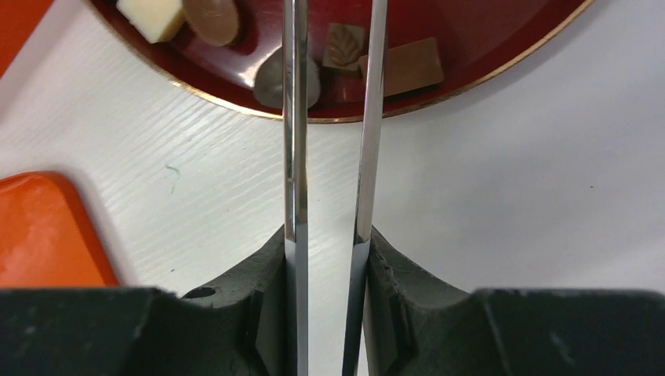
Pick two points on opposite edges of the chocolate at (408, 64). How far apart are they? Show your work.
Physical size ≈ 2.1 cm
Endpoints: (404, 45), (415, 89)
Size in pixels = √((415 − 404)² + (89 − 45)²) = 45 px
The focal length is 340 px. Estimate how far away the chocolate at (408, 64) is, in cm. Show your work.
Distance = focal length × physical size ÷ size in pixels = 340 × 2.1 ÷ 45 = 15.9 cm
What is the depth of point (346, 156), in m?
0.192
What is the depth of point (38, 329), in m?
0.032
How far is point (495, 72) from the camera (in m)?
0.150
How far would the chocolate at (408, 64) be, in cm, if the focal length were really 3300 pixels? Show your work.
Distance = focal length × physical size ÷ size in pixels = 3300 × 2.1 ÷ 45 = 154.0 cm
